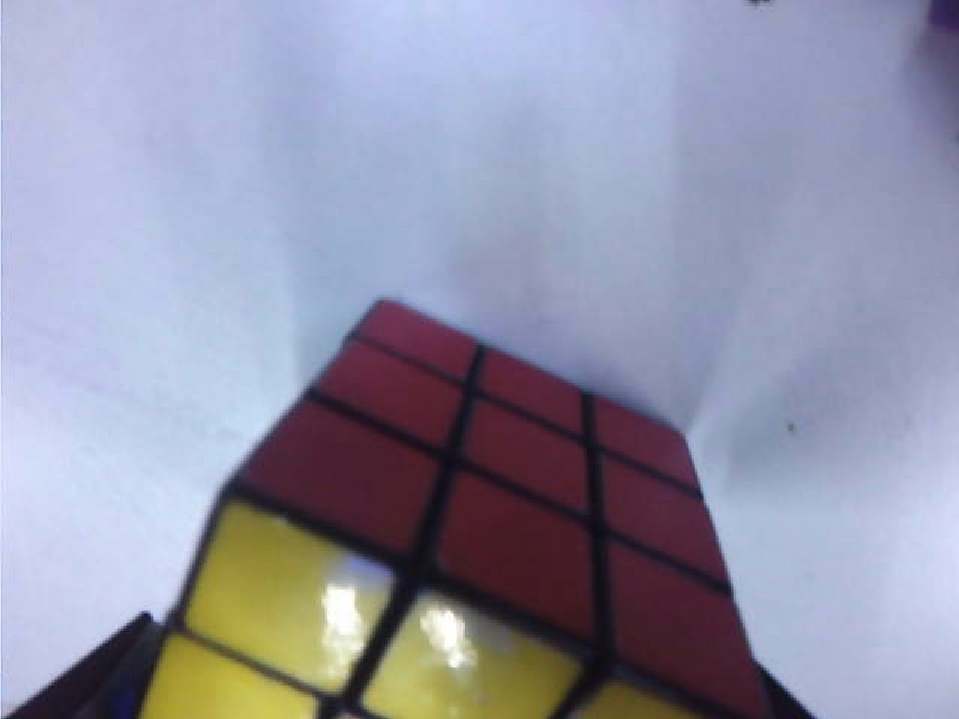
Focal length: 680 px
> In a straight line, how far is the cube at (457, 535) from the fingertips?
about 27 millimeters
